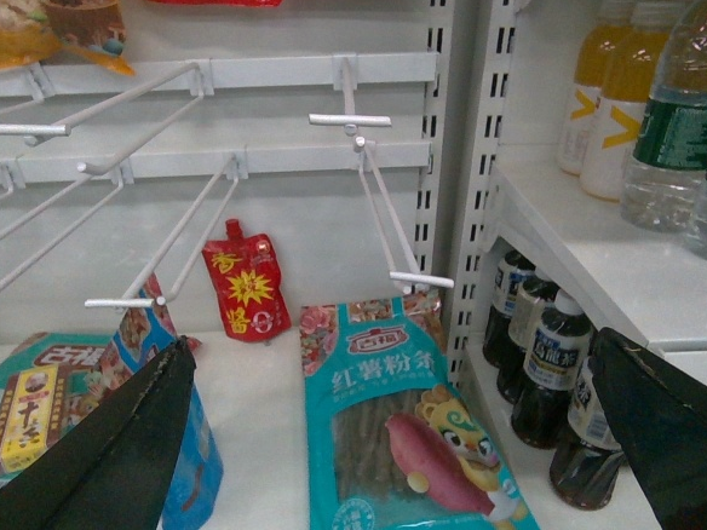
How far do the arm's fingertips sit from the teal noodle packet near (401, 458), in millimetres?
Looks like 404 millimetres.
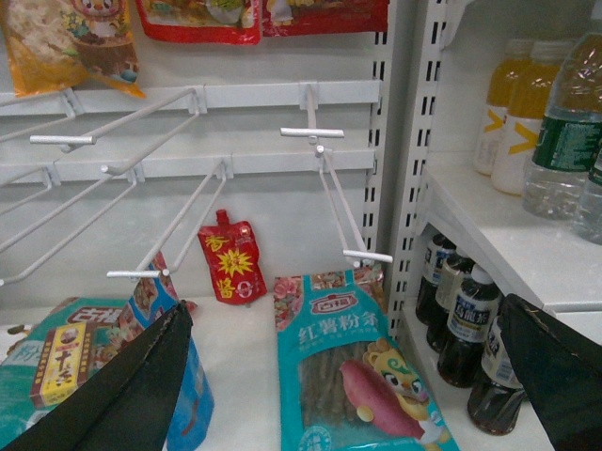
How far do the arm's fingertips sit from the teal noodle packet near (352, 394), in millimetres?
Looks like 406 millimetres.
